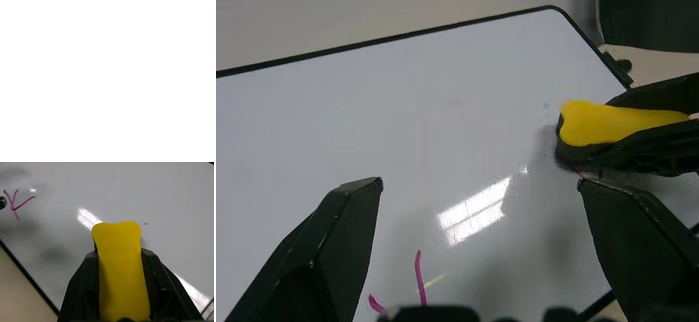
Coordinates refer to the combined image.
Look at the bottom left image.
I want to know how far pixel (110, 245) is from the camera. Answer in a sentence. I'd estimate 9.2cm.
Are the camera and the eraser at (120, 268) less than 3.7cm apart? no
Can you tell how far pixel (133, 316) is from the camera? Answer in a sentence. The depth is 7.1cm.
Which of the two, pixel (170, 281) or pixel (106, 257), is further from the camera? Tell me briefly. Pixel (106, 257).
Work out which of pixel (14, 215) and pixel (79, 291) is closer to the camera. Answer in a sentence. Pretty sure it's pixel (79, 291).
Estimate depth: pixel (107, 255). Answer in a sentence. I'd estimate 8.9cm.
